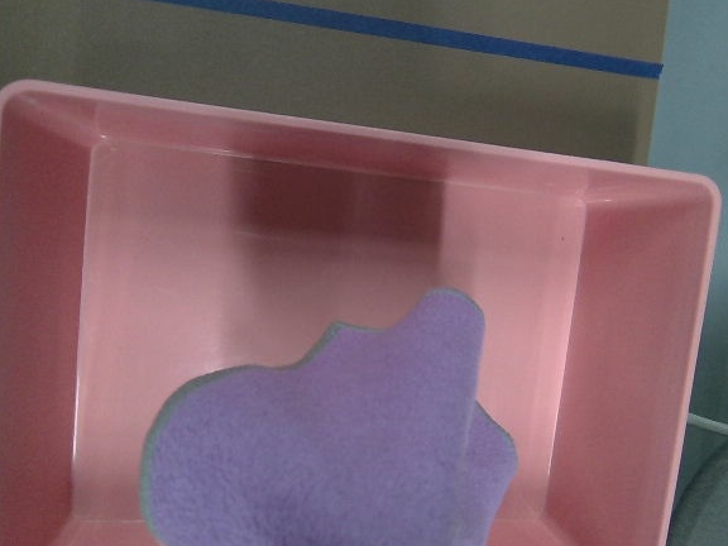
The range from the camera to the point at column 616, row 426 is 335 mm.
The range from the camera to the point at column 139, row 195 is 328 mm.
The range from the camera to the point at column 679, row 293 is 298 mm.
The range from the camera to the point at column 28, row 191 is 253 mm.
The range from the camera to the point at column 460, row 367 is 146 mm.
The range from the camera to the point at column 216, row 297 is 343 mm.
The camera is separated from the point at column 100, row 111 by 254 mm.
